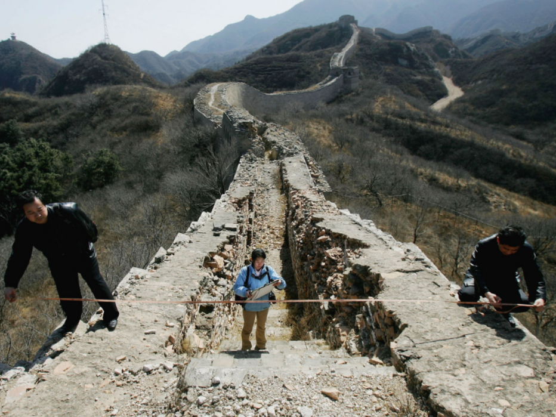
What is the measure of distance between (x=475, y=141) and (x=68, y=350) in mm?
34329

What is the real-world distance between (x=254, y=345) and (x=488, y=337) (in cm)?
265

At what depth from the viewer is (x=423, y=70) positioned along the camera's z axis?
2310 inches

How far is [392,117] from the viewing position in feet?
111

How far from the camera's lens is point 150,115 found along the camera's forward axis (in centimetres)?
2703

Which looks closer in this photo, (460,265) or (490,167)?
(460,265)

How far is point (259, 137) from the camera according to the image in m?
14.9

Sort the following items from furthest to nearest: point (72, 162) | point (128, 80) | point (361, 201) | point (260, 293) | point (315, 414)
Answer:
point (128, 80), point (72, 162), point (361, 201), point (260, 293), point (315, 414)

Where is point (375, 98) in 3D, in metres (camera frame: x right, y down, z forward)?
(11.59, -13.08, 39.21)

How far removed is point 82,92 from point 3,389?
4800 cm

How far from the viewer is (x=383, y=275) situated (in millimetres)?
4032

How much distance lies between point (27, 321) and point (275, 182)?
7797 mm

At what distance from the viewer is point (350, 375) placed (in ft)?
8.78

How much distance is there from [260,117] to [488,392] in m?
26.5

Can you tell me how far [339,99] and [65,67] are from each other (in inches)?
1595

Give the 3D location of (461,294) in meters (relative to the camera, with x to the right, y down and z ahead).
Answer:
(1.86, 0.87, 3.35)

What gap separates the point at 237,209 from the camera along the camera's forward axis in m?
7.89

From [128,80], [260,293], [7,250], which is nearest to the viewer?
[260,293]

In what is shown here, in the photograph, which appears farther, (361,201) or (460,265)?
(361,201)

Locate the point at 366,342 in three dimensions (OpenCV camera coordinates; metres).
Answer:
(0.97, 1.46, 3.60)

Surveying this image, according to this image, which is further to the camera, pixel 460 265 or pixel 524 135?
pixel 524 135

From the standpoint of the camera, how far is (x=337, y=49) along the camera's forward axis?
58.7 m

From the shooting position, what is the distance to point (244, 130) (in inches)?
563
